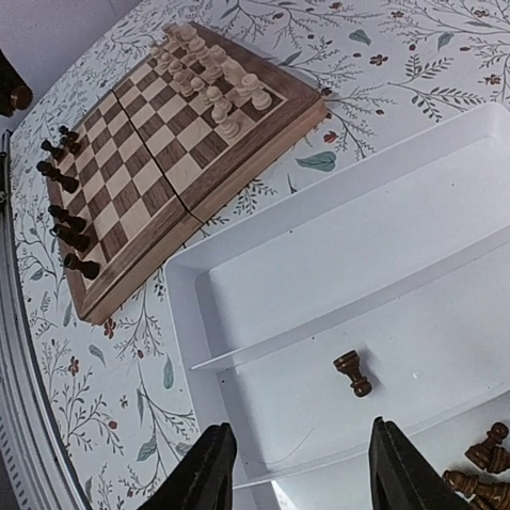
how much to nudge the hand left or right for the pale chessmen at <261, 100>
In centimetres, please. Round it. 3 cm left
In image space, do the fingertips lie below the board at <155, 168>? yes
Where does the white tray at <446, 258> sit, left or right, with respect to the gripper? right
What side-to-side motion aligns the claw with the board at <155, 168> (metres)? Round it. 0.13 m left
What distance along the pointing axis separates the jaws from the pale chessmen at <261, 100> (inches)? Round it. about 10 in
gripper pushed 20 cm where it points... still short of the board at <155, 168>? yes
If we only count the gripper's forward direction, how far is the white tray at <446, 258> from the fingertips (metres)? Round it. about 0.12 m
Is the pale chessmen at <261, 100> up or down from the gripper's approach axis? up
